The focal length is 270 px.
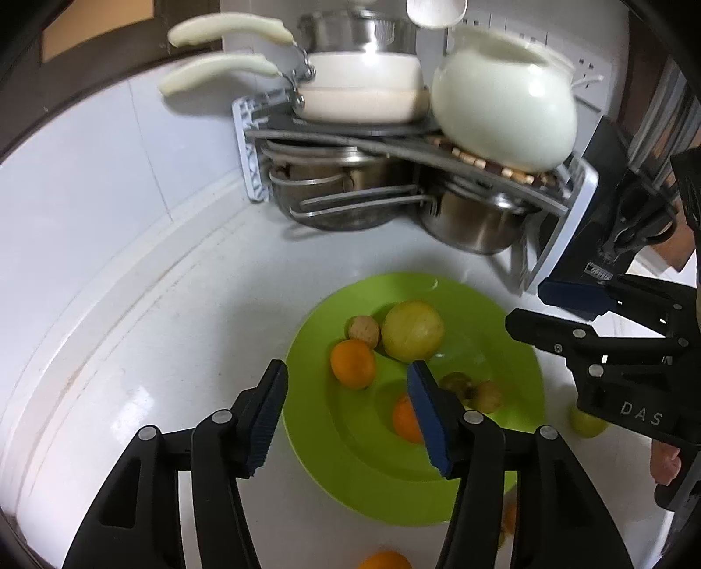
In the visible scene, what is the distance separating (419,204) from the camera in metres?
0.325

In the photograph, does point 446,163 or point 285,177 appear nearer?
point 446,163

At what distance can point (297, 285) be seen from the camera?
0.906 feet

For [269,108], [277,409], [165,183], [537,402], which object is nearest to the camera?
[277,409]

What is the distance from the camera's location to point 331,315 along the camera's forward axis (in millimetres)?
229

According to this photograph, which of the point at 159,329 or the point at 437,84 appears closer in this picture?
the point at 437,84

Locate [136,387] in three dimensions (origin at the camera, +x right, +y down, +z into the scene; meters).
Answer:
(-0.205, 0.088, 0.191)

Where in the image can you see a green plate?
(482, 302)

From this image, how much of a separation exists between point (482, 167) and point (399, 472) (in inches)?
10.00

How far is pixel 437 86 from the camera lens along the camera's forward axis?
0.177m

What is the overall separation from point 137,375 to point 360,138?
0.322 m

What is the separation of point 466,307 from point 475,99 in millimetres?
188

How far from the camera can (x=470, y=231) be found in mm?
287

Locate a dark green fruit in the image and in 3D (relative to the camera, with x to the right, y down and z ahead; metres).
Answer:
(456, 383), at (0.078, 0.063, 0.176)

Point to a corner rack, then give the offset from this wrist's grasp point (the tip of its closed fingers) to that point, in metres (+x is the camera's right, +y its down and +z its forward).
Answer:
[436,152], offset (0.082, -0.167, 0.083)

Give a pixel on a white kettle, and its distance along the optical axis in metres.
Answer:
[504,105], 0.142 metres

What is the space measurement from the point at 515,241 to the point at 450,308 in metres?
0.195

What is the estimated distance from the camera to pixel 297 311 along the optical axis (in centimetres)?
25.5

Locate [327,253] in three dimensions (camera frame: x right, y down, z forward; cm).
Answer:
(-2.4, -5.0, 30.8)

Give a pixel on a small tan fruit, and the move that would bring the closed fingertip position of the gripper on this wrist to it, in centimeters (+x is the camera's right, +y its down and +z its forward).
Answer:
(364, 331), offset (1.3, -0.8, 7.5)

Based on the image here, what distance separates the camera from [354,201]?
0.867 ft

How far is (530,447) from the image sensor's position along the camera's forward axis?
6.1cm

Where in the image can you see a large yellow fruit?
[413,325]
